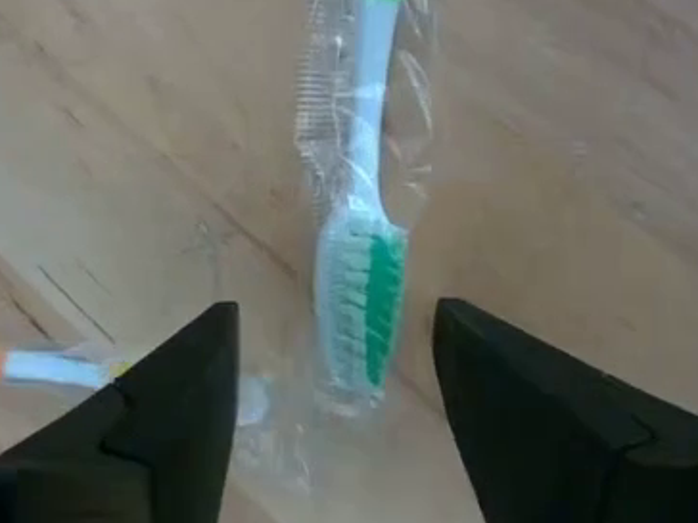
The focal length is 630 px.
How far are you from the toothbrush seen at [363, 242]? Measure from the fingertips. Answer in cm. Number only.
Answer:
1.6
